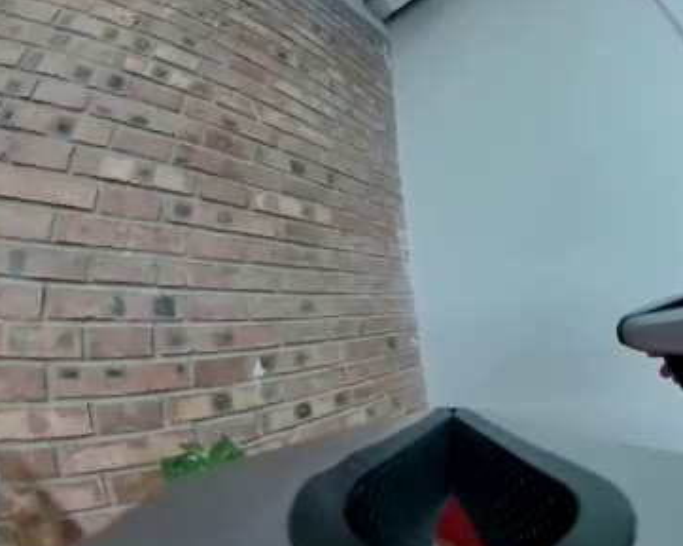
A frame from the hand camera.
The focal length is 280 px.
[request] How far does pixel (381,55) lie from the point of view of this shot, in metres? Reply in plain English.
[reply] The distance between the lens and pixel (381,55) is 1.136 m.
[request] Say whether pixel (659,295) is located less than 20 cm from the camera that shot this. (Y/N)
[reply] N
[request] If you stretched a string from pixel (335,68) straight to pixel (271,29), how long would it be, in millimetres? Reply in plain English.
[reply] The vector from pixel (335,68) to pixel (271,29) has a length of 261 mm.
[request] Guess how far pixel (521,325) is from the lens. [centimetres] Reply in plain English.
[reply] Looking through the camera, pixel (521,325) is about 65.9 cm away.
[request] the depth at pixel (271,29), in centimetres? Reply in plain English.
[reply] Along the camera's viewing axis, pixel (271,29) is 76.1 cm out.
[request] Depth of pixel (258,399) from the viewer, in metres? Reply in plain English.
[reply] The depth of pixel (258,399) is 0.585 m.
